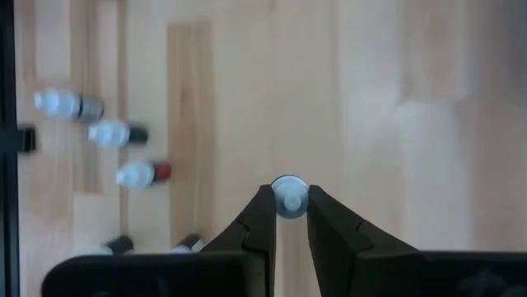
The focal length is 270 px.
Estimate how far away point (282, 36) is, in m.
0.203
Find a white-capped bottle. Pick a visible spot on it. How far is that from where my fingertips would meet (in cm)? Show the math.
Where the fingertips would meet: pixel (290, 195), depth ≈ 10.9 cm
White-capped bottle: pixel (140, 174), depth ≈ 17.7 cm
Forward = object depth - fingertip depth = 17.7 - 10.9 = 6.8 cm
Right of the fingertips ≈ -9.3 cm
Down from the fingertips ≈ -0.2 cm
Total distance = √(forward² + right² + down²) = √(6.8² + (-9.3)² + (-0.2)²) = 11.5 cm
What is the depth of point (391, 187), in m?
0.192
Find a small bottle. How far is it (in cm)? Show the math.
Pixel: (61, 103)
Opposite edges: (67, 118), (70, 90)
Span in pixels = √((70 - 67)² + (118 - 90)²) = 28 px
True span ≈ 2.1 cm
Distance from the camera = focal length × true span / span in pixels = 270 × 2.1 / 28 = 20.2 cm
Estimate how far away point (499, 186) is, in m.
0.183
